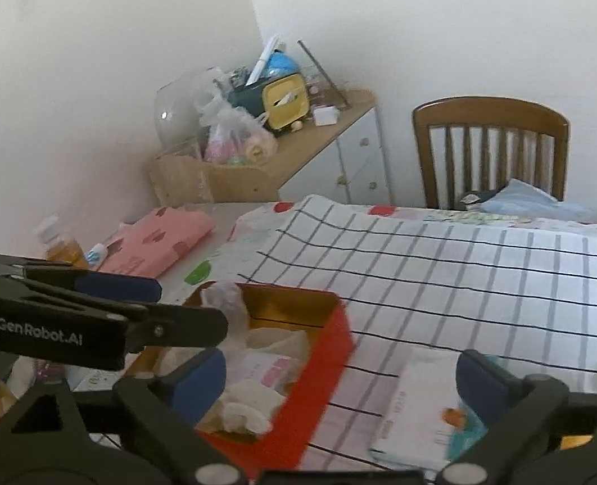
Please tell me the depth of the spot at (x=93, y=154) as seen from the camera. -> about 32.6 inches
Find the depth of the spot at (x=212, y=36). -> about 43.1 inches
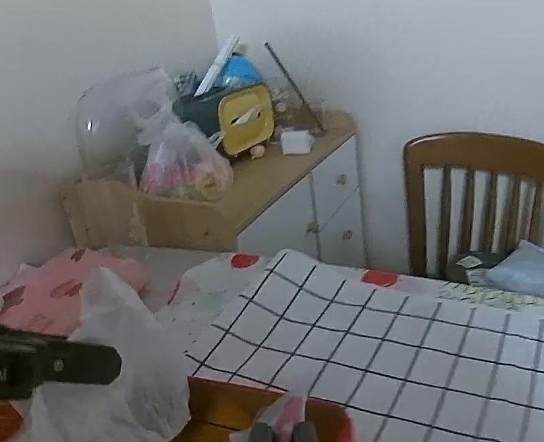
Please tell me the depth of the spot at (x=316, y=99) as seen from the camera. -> about 48.8 inches
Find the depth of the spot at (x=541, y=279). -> about 34.0 inches
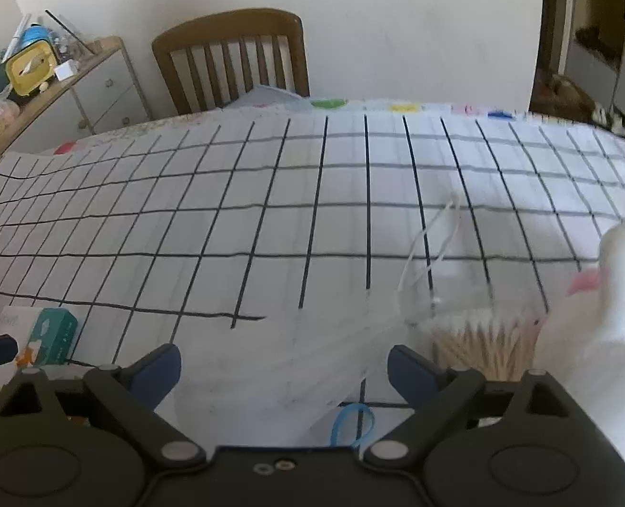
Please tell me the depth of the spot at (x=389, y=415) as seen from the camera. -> about 6.3 inches
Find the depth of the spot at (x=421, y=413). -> about 2.7 inches
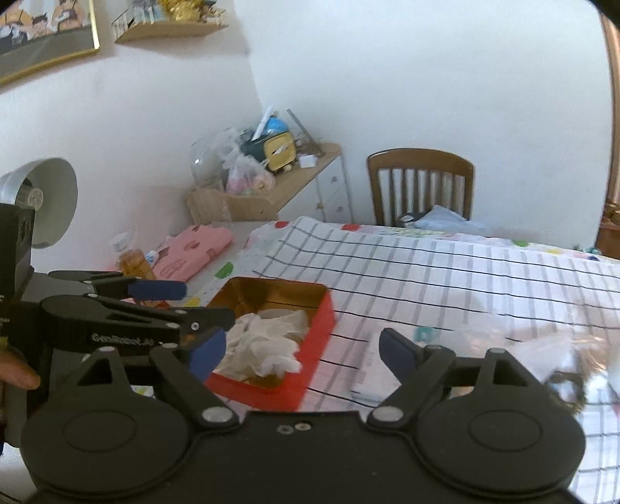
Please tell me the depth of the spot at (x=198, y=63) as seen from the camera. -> about 33.5 inches
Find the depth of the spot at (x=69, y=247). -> about 22.8 inches
